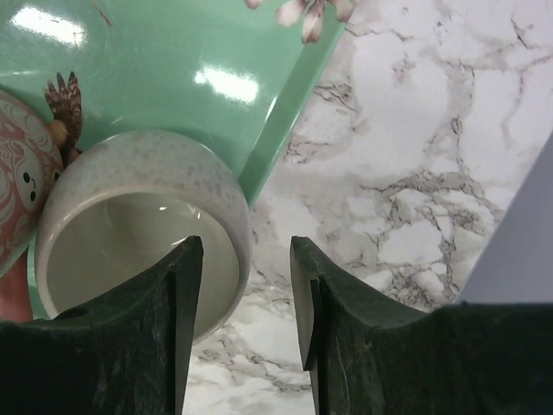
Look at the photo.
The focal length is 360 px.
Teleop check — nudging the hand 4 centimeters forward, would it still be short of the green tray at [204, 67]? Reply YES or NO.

YES

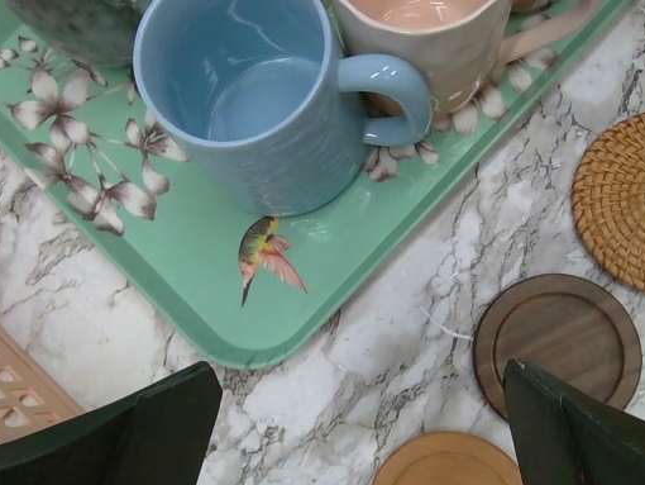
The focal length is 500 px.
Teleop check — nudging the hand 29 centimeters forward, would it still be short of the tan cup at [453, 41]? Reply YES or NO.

NO

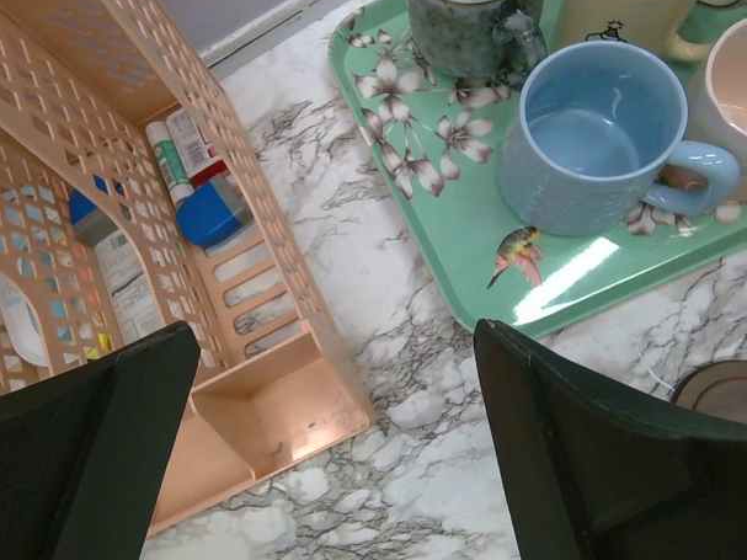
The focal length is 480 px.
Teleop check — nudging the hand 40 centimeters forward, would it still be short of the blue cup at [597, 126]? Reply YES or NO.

NO

